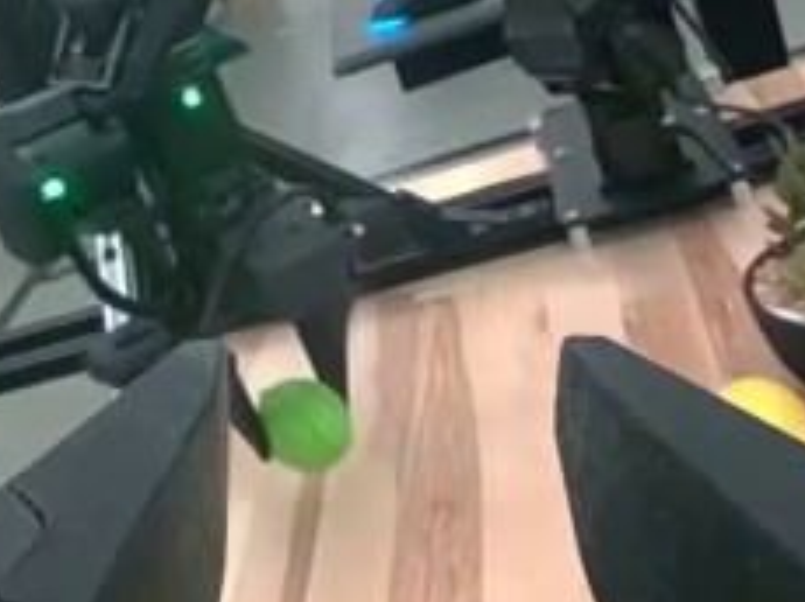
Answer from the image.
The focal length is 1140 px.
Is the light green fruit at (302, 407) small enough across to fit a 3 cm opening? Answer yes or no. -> No.
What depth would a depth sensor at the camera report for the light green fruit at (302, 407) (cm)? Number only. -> 59.8
